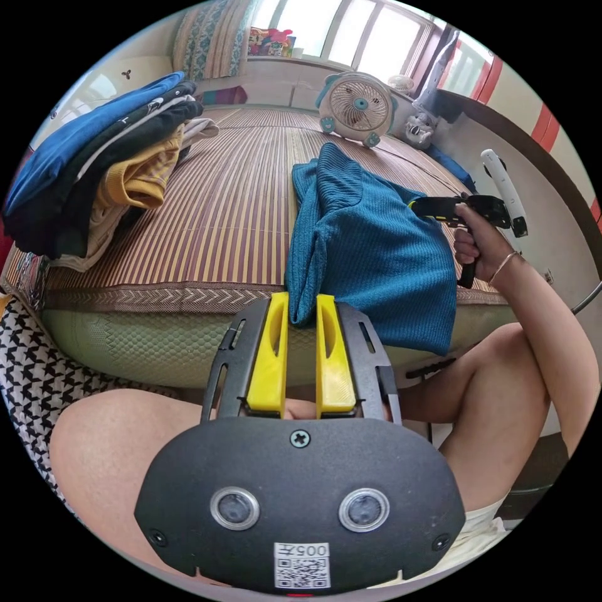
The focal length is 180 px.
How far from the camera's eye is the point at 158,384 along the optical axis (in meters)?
0.172

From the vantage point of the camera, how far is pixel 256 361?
77 millimetres

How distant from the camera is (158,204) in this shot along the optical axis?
18.3cm

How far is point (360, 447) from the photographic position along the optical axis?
1.70 inches

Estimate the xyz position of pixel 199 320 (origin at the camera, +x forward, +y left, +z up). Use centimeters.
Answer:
(16.4, 10.7, -1.5)

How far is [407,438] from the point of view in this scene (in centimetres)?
4.4

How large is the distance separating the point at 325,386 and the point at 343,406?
11 millimetres

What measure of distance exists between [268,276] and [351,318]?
120mm

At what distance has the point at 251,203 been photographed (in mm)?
226

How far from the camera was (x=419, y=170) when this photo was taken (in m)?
0.538

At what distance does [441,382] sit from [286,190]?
0.479 m

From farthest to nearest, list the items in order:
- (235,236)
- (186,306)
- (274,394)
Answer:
(235,236) → (186,306) → (274,394)

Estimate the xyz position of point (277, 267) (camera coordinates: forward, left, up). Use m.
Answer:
(0.199, 0.029, 0.043)

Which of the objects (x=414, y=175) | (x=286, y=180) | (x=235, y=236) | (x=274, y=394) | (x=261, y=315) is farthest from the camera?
(x=414, y=175)

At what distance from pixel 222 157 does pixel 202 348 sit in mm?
386

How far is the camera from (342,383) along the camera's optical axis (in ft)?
0.229

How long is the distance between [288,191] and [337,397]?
29.4cm

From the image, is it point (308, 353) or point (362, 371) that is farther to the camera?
point (308, 353)

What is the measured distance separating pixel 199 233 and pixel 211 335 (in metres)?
0.129

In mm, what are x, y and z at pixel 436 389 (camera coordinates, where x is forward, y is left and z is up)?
(290, -289, -181)

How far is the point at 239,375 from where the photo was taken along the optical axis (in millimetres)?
70

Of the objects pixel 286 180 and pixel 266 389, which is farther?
pixel 286 180

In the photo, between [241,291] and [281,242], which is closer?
[241,291]
